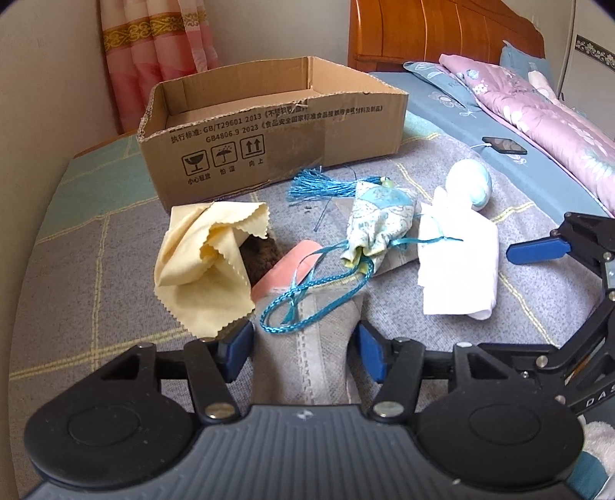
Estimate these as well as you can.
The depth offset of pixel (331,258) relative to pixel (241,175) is -4 cm.
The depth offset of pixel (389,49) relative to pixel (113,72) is 43 cm.
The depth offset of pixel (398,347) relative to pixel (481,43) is -89 cm.
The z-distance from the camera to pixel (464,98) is 79 cm.
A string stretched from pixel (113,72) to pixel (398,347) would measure 85 cm.
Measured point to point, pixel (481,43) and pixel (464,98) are 74 cm apart.
